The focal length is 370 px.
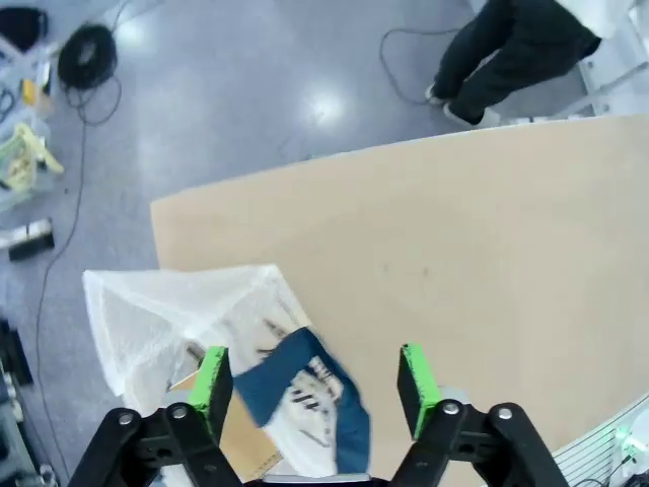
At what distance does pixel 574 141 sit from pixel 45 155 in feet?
6.493

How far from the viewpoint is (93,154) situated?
1.481 metres

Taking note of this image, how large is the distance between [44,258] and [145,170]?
702 millimetres

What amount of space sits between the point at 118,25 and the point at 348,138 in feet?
4.612

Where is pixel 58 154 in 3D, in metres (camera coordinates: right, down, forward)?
(-1.296, -0.484, 1.484)

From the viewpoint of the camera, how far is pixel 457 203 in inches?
20.64

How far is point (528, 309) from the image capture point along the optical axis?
52.0 centimetres

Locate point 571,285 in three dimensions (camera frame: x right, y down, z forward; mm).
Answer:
(436, 59, 523)

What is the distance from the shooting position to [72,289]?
1.454 m

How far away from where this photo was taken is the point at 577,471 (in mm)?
591

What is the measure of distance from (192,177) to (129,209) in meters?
0.326

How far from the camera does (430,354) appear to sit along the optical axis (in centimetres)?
51.1

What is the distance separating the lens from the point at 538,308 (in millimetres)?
520

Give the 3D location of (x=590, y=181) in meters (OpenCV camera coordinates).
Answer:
(0.498, -0.127, 0.529)

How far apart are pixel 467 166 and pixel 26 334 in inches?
79.52

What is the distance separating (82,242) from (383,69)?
61.98 inches

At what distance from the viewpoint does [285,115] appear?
1.466 metres

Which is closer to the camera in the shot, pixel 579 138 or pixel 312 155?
pixel 579 138

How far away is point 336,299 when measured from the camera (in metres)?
0.512

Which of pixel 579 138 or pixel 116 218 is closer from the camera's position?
pixel 579 138

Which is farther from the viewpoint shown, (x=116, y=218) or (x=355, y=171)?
(x=116, y=218)
